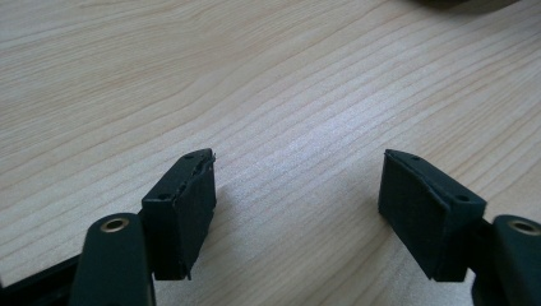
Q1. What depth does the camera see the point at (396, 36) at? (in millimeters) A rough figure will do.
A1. 156 mm

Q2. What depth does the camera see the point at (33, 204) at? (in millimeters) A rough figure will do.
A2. 107 mm

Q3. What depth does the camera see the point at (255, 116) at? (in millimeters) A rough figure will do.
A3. 128 mm

